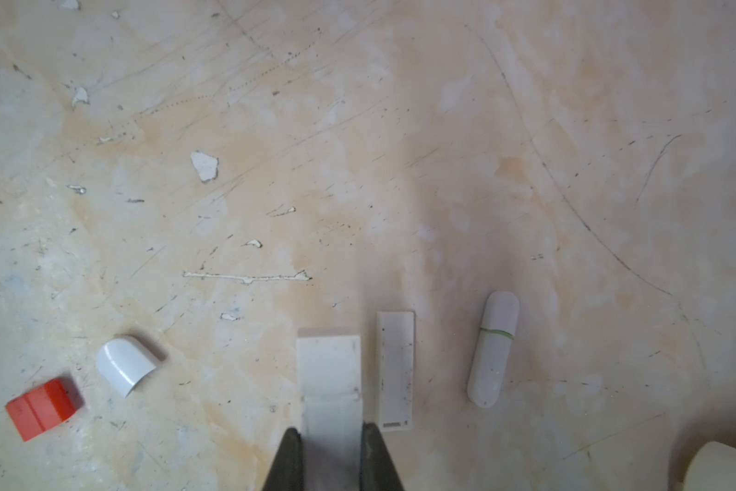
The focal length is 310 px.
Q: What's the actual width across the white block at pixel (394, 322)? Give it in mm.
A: About 18 millimeters across.
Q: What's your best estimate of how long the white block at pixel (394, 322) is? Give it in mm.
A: close to 57 millimeters
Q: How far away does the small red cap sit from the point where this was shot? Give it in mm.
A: Maybe 124 millimeters.
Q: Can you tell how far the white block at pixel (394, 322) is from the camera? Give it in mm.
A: That's 157 millimeters.
